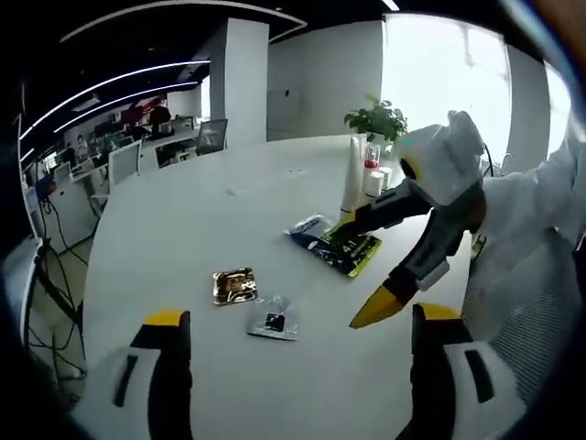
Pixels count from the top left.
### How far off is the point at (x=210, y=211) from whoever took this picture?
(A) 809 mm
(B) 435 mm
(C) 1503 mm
(B)

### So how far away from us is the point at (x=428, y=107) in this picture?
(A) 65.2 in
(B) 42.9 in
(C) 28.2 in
(A)

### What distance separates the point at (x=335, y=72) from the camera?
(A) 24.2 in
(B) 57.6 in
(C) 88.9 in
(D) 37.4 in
(C)

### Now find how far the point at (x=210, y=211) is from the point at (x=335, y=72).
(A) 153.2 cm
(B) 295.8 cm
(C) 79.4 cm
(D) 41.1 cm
(B)

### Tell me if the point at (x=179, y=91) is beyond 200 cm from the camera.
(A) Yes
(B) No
(A)

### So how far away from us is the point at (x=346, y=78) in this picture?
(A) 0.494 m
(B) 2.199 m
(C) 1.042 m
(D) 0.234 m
(B)

